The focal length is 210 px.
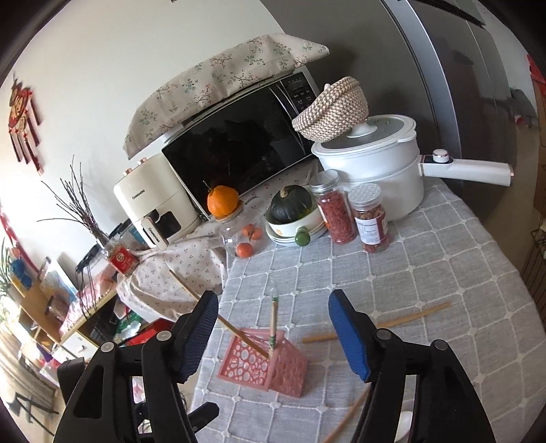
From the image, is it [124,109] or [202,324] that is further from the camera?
[124,109]

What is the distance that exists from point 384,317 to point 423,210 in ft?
0.83

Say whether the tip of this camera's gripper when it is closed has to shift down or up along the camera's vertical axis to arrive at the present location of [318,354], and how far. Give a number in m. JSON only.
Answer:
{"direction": "down", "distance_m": 0.134}

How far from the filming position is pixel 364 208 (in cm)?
31.0

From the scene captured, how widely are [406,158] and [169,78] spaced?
0.86 meters

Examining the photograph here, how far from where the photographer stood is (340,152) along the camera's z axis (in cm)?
32.7

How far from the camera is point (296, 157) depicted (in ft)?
1.88

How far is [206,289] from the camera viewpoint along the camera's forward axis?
0.70 m

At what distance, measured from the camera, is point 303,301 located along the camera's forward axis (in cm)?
36.4

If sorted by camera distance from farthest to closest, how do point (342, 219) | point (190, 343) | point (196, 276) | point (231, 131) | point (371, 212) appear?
point (196, 276), point (231, 131), point (342, 219), point (371, 212), point (190, 343)

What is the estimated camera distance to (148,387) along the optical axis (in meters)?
0.05

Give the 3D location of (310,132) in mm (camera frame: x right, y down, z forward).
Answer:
(72, -217, 379)

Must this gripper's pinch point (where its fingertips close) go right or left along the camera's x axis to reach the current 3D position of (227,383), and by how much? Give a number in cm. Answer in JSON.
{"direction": "left", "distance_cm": 8.3}

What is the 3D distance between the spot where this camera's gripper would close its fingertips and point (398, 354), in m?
0.09

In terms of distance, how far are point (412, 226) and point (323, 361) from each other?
297 millimetres

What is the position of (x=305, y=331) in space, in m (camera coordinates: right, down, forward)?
(0.050, 0.148, 0.316)

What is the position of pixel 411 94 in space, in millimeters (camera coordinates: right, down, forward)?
(345, -368, 349)

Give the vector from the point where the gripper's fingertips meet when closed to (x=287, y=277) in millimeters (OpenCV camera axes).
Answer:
(25, 42, 298)

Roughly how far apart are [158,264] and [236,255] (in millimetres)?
288

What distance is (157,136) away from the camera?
407 mm

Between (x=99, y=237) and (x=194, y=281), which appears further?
(x=99, y=237)

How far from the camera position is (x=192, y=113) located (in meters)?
0.42

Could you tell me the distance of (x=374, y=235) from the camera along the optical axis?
335 mm

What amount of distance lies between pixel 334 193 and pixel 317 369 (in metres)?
0.29

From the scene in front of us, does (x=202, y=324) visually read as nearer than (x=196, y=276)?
Yes

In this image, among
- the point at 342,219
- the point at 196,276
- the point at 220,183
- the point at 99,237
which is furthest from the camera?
the point at 99,237

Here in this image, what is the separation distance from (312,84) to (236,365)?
956 millimetres
